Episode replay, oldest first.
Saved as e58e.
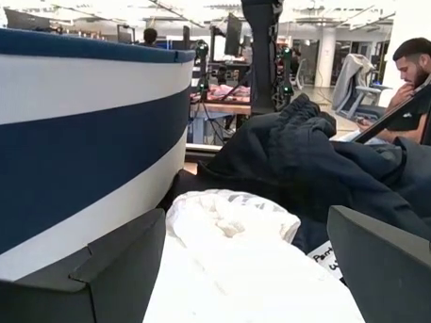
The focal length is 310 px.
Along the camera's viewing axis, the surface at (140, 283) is 8.2 cm out.
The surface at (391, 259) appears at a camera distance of 7.2 cm.
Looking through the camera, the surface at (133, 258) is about 7.7 cm away.
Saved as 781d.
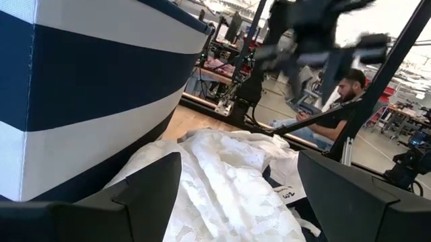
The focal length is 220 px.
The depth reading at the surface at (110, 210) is 5.4 cm.
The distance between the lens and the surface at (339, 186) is 7.3 cm.
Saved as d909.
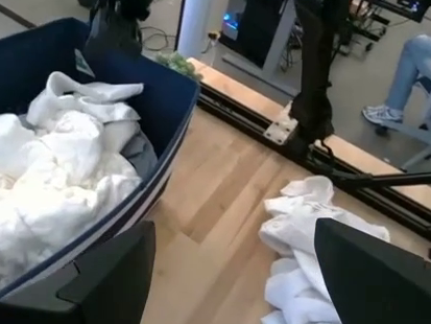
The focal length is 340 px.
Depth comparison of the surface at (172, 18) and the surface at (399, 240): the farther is the surface at (172, 18).
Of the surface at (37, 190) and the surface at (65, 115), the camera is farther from the surface at (65, 115).
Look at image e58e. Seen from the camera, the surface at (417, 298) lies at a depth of 6.4 cm.
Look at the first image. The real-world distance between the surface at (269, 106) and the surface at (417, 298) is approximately 63.8 cm.
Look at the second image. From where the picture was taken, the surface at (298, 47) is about 32.9 cm away.
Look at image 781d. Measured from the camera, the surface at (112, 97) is 17.9 cm away.
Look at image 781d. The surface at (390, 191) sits 6.3 cm from the camera.
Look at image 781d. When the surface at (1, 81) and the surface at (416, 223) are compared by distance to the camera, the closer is the surface at (416, 223).
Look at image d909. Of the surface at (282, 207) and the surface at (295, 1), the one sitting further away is the surface at (282, 207).
